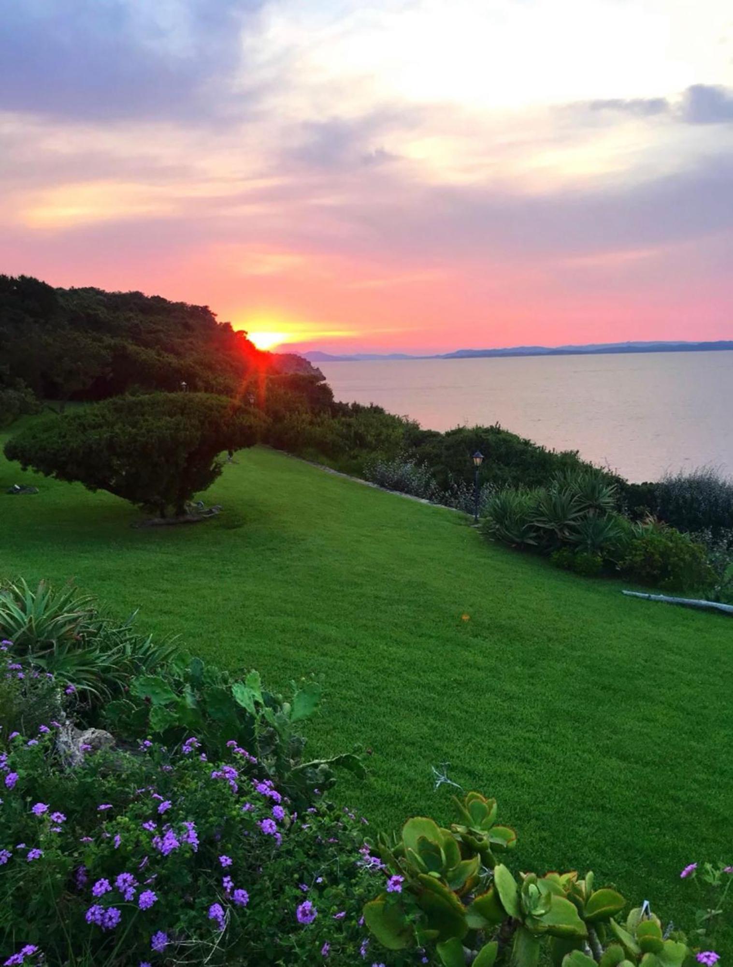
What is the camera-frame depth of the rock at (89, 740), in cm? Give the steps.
Edge pixels: (56, 743), (115, 743)
Actual size across the view ≈ 25.8 cm
Size in the image = 115 - 56 = 59 px
Focal length ≈ 670 px
Depth = focal length * actual size / size in the image = 670 * 25.8 / 59 = 293.0 cm
